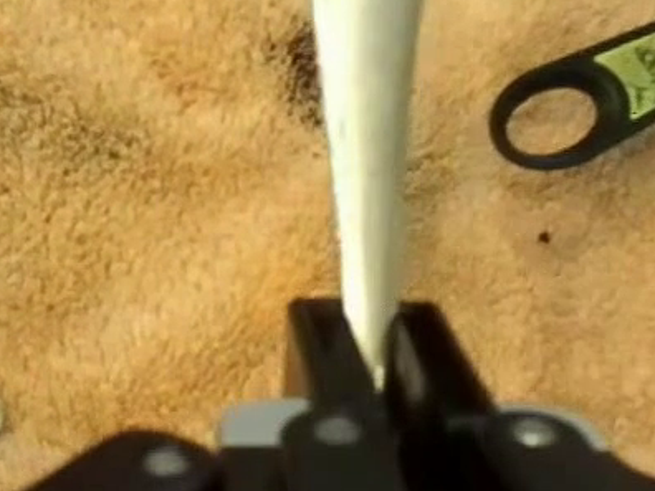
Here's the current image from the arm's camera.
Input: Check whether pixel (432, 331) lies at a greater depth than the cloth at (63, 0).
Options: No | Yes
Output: No
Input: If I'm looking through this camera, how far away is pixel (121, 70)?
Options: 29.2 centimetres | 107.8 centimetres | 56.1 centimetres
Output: 29.2 centimetres
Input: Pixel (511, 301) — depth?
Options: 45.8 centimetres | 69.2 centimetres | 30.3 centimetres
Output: 30.3 centimetres
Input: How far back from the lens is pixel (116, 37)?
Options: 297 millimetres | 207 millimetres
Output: 297 millimetres
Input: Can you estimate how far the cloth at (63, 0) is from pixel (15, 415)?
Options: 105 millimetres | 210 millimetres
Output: 105 millimetres
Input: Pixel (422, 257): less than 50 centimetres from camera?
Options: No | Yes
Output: Yes
